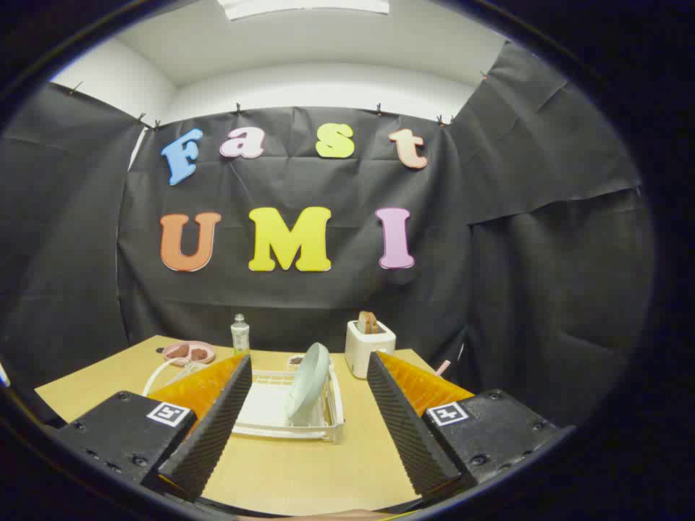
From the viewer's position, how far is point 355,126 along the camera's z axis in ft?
3.458

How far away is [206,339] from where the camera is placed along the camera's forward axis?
858mm

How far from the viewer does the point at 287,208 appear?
3.186 feet

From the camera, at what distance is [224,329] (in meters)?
0.880

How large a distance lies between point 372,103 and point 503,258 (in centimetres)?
118.1

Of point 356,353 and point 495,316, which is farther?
point 495,316

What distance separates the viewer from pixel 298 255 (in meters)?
0.970

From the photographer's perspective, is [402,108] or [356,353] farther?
[402,108]

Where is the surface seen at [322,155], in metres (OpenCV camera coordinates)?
(-0.103, -0.578, 1.014)

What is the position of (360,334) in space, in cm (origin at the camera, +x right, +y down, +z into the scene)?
(4.4, 26.1, 68.8)

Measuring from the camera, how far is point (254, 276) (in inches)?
36.52

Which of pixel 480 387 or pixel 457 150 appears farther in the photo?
pixel 457 150

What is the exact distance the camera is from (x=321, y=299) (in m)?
0.965

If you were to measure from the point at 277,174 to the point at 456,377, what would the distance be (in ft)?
4.822

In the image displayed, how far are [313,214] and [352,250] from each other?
24.2cm

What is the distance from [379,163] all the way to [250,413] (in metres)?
1.216

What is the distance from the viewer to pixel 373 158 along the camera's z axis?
1052 millimetres
